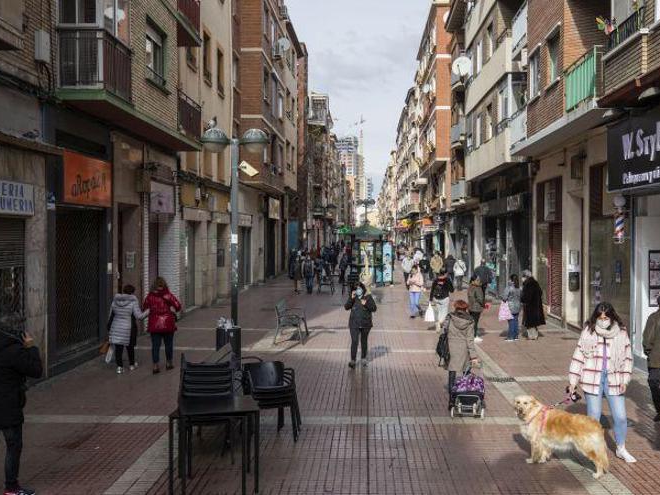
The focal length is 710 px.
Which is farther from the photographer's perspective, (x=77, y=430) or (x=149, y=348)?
(x=149, y=348)

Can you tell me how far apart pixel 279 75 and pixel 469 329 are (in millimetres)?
29339

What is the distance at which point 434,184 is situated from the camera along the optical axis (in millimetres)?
47290

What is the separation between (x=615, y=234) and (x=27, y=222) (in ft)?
34.0

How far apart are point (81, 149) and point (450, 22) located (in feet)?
79.8

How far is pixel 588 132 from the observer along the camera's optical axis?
15702 mm

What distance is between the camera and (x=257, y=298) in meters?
26.9

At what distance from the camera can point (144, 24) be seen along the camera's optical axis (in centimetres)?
1555

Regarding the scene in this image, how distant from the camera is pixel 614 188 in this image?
1227 cm

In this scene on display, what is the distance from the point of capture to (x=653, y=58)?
10.6 meters

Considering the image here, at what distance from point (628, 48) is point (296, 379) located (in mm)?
7631

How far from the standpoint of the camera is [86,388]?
11059 millimetres

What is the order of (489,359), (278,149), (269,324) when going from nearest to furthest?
(489,359), (269,324), (278,149)

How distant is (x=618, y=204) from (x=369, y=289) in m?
4.88

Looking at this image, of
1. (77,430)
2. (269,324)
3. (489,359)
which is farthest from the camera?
(269,324)

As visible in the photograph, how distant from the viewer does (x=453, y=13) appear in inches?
1289

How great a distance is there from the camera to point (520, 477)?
22.2ft

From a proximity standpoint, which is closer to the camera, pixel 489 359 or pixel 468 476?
pixel 468 476

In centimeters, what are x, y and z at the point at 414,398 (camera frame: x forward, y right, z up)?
(1016, 121, -216)

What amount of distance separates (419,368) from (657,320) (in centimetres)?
477

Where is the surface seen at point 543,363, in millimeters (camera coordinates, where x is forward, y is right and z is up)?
(13057, 3958, -2151)

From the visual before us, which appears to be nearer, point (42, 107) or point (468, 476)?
point (468, 476)

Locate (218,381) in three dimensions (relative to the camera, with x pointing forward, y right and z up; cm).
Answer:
(686, -106, -128)
